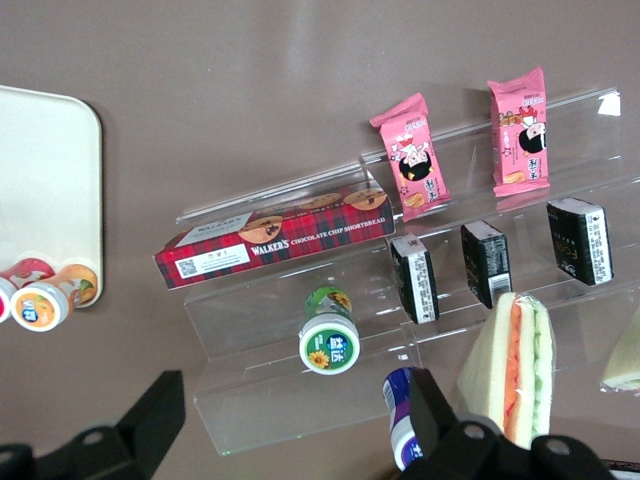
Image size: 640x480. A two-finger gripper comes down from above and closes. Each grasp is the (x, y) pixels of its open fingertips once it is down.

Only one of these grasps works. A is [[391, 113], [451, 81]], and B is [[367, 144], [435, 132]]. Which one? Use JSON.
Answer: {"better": "B", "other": "finger_hits_object"}

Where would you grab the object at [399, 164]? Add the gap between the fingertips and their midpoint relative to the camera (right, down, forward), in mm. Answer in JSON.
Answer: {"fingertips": [[371, 148], [441, 166]], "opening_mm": 82, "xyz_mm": [92, -92, 430]}

